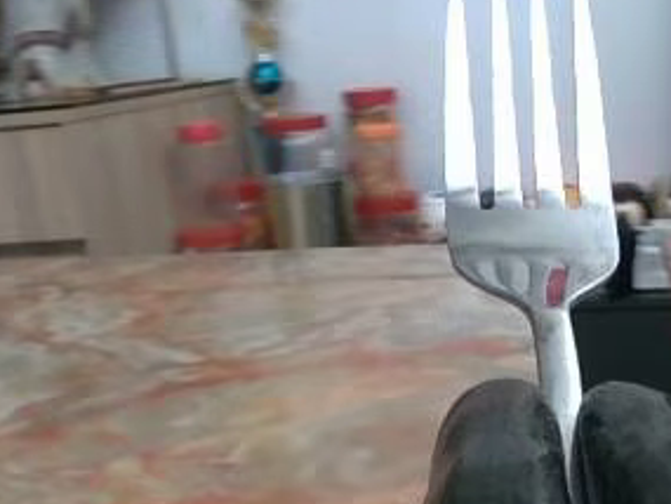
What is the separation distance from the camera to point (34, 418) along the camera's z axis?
2.105 feet

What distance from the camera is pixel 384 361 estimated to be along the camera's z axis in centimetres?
67.5

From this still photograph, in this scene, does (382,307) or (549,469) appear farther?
(382,307)

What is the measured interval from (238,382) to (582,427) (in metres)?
0.590

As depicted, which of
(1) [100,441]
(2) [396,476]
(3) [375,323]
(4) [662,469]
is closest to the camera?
(4) [662,469]

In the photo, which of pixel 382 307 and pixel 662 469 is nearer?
pixel 662 469

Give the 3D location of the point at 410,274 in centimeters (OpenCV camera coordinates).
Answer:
(7.2, 2.1, 91.3)

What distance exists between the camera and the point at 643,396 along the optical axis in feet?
0.284

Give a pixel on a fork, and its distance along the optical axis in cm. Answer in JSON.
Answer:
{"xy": [530, 234], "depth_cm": 12.5}

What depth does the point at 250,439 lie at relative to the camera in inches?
22.21

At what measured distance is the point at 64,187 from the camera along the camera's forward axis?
1.293 m

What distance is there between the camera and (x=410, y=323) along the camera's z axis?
2.488ft

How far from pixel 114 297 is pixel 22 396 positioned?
0.266 meters

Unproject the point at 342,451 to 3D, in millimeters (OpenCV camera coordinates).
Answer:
(3, 111, 528)

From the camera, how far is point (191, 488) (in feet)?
1.661

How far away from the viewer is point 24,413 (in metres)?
0.654

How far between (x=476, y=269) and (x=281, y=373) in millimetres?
557
